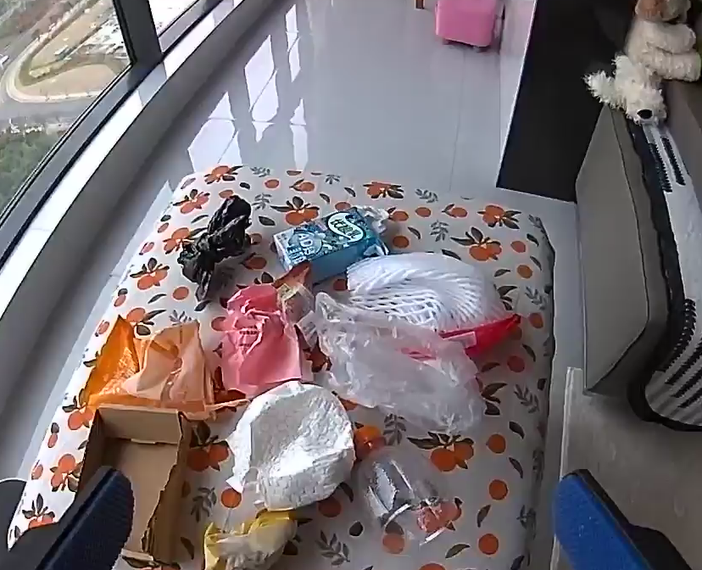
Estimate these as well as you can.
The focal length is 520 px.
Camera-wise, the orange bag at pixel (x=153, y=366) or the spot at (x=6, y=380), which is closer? the orange bag at pixel (x=153, y=366)
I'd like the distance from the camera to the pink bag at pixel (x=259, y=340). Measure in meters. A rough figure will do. 0.53 meters
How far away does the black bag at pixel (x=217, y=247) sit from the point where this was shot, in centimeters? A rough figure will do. 60 centimeters
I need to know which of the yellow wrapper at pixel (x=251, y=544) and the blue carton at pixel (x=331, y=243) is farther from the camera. the blue carton
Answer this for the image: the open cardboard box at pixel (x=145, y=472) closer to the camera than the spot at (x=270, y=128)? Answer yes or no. yes
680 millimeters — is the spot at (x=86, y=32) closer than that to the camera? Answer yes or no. no
